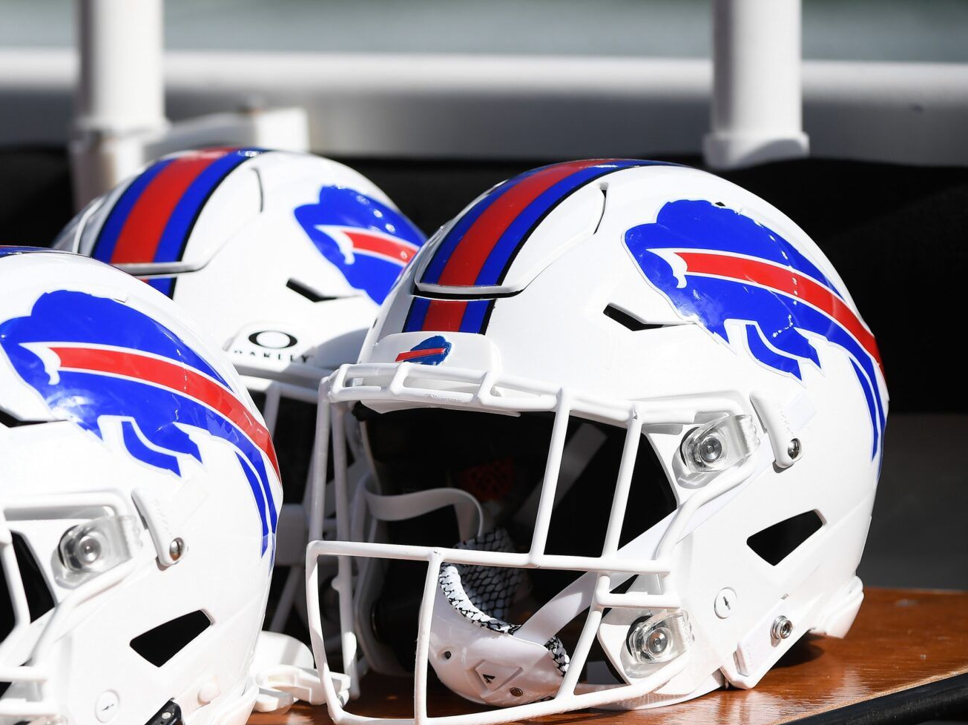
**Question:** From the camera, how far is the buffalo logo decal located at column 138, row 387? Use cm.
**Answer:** 119.4

